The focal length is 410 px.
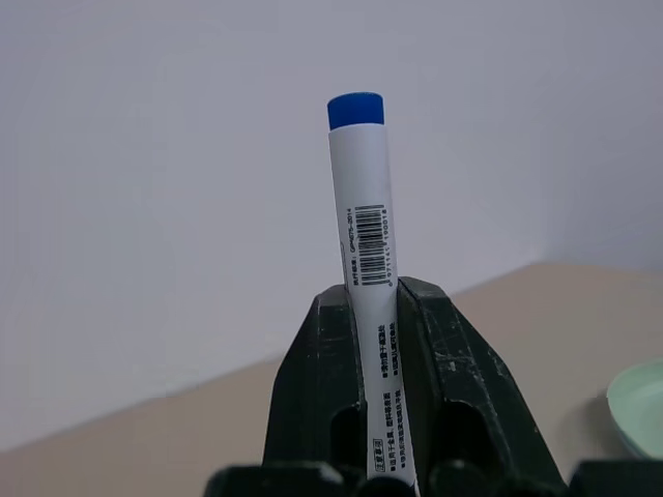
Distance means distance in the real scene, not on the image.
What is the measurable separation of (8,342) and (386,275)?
1.863 ft

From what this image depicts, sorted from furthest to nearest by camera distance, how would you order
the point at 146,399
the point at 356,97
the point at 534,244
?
the point at 534,244 → the point at 146,399 → the point at 356,97

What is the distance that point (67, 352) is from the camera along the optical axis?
20.11 inches

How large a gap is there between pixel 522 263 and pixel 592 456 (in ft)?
1.884

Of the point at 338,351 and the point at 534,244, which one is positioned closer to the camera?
the point at 338,351

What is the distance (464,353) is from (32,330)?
0.579 meters

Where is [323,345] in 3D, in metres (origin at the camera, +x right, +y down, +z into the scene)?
(-0.001, 0.016, 0.070)

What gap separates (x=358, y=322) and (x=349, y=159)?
0.035 m

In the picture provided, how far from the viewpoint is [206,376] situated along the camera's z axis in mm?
593

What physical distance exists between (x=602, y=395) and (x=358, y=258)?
0.414 meters

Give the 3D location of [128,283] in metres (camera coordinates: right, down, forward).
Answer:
(-0.266, 0.042, 0.534)

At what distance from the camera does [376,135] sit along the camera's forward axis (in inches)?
3.38

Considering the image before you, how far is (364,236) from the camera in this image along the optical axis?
86mm

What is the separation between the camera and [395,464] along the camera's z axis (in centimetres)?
9.5

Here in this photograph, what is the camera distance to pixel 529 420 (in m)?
0.058

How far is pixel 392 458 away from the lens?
94 mm

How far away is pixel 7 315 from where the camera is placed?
0.477m

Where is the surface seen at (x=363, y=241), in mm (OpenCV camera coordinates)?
(7, -2, 86)

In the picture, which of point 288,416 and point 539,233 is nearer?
point 288,416

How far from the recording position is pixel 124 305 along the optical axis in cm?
53.4

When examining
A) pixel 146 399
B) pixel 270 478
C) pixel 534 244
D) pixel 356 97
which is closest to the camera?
pixel 270 478
